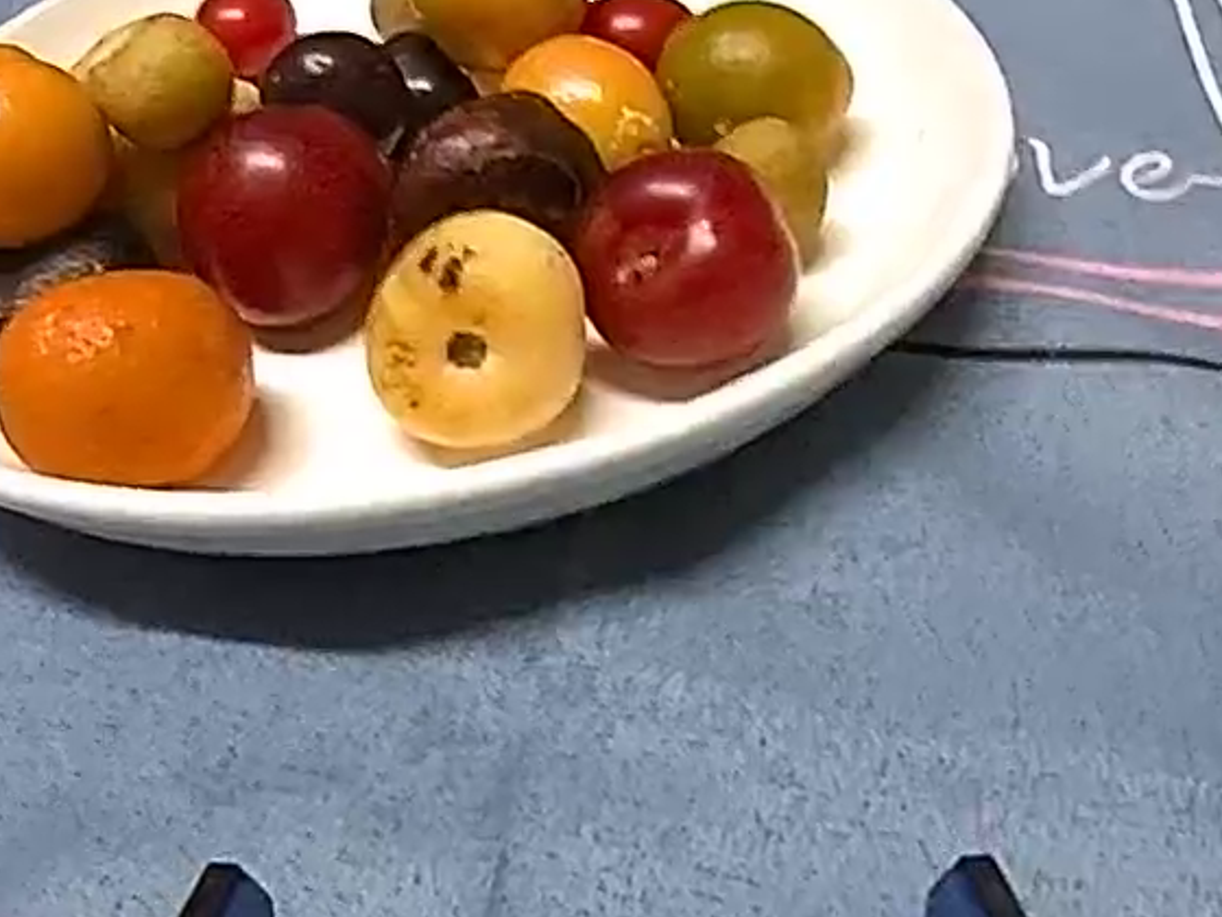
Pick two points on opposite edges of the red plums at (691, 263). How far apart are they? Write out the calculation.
Actual size ≈ 3.7 cm
Edge pixels: (585, 294), (796, 234)
Size in the image = √((796 - 585)² + (294 - 234)²) = 219 px
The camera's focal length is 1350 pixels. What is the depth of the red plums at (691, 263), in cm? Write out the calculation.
Depth = focal length × actual size / size in the image = 1350 × 3.7 / 219 = 22.8 cm
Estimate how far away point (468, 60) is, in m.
0.280
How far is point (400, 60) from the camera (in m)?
0.277
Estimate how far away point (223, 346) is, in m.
0.209
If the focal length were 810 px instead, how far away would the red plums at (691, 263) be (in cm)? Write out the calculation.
Depth = focal length × actual size / size in the image = 810 × 3.7 / 219 = 13.7 cm
